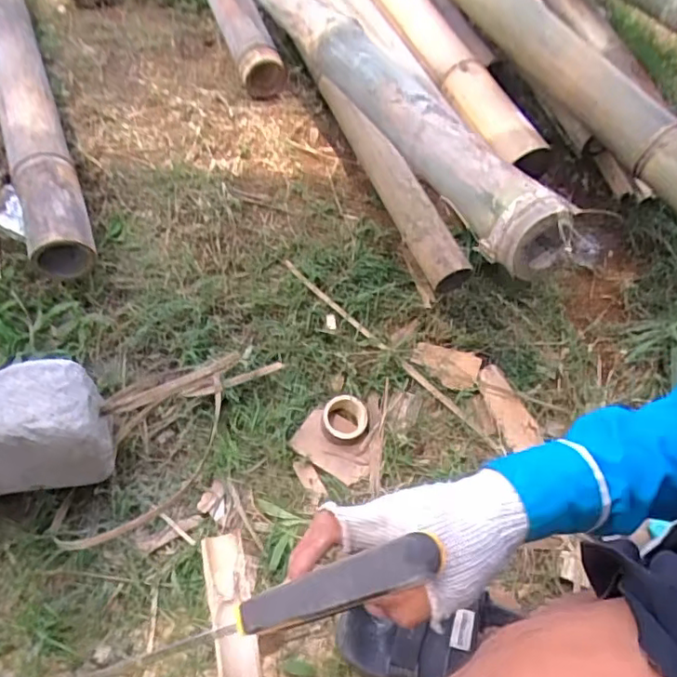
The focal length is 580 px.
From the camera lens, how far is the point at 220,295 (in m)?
0.774

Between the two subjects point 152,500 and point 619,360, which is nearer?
point 152,500

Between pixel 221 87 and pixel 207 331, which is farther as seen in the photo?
pixel 221 87

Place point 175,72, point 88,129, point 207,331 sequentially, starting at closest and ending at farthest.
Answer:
point 207,331 → point 88,129 → point 175,72

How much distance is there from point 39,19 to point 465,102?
0.758 meters

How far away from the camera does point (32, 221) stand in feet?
2.235

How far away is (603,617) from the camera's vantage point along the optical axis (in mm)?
208

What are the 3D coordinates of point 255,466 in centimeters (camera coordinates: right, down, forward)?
(-10.1, 15.6, 70.2)

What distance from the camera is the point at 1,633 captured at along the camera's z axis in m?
0.587

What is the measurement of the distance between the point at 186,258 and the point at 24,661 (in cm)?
49.0

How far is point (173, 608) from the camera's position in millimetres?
605

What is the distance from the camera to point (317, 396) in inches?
29.47

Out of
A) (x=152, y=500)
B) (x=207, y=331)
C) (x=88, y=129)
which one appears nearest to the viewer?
(x=152, y=500)

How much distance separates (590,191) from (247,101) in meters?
0.538

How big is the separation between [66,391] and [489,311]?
525 mm

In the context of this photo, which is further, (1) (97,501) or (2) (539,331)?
(2) (539,331)

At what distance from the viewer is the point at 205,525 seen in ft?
2.161

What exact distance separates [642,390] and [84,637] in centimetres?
72.6

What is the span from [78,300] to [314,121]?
0.447m

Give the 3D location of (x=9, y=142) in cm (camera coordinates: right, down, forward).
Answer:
(-43.2, -25.7, 75.7)

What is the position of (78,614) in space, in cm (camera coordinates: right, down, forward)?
(-27.1, 28.7, 60.0)

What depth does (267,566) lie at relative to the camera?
634 mm

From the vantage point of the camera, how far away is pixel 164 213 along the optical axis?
808mm
